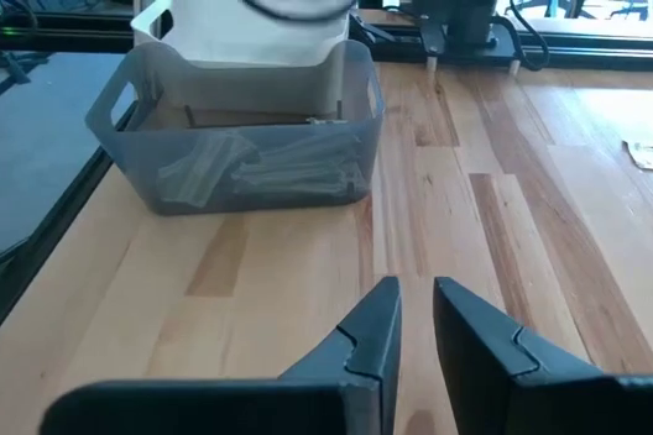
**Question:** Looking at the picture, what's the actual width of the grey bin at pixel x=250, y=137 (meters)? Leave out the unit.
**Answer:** 0.19

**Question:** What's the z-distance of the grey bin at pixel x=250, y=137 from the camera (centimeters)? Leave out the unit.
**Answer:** 27

